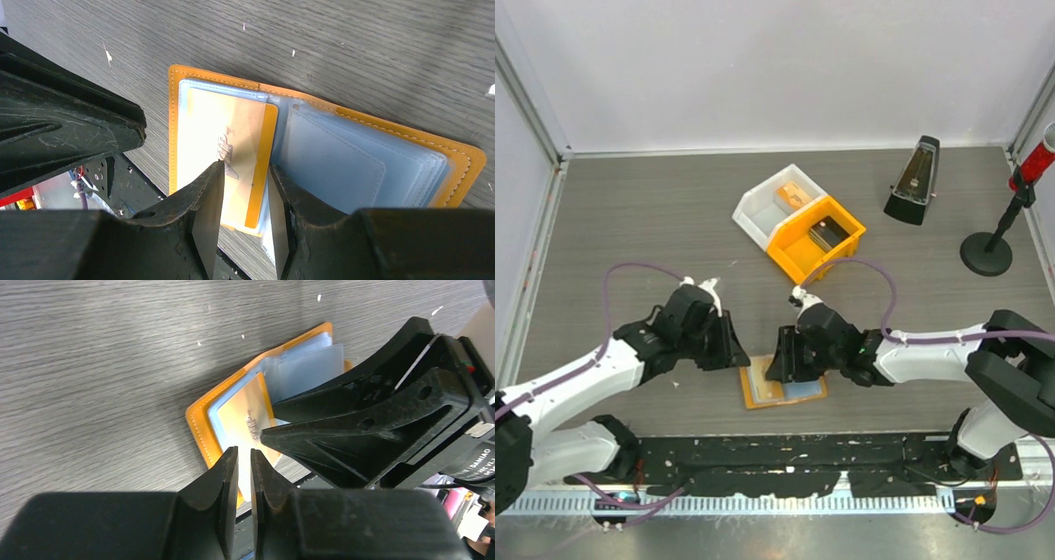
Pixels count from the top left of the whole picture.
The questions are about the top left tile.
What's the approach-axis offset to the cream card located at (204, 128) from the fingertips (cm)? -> Approx. 2.4 centimeters
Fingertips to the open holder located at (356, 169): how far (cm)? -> Approx. 6.3 centimeters
